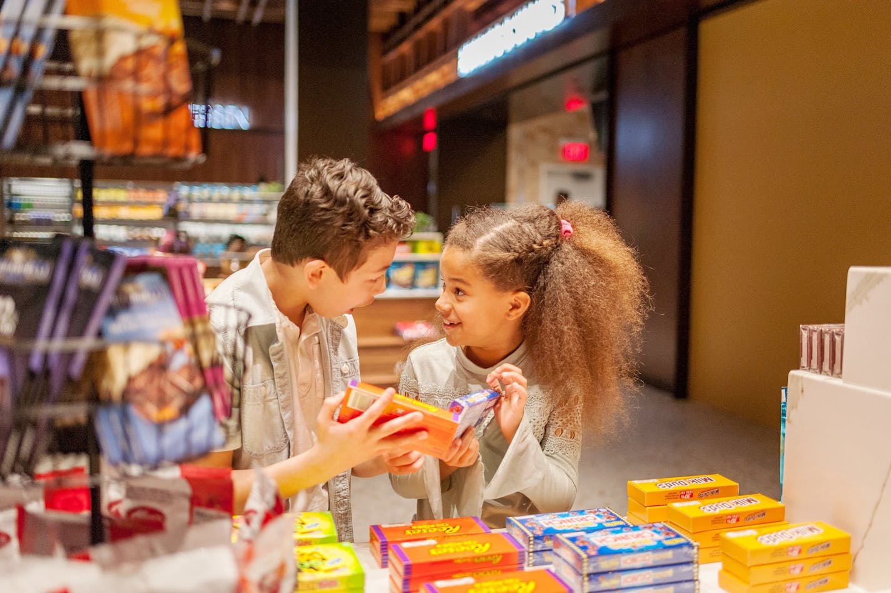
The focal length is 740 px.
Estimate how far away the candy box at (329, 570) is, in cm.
113.2
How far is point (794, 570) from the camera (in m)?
1.279
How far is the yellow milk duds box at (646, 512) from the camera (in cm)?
151.0
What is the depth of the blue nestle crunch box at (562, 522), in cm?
133.3
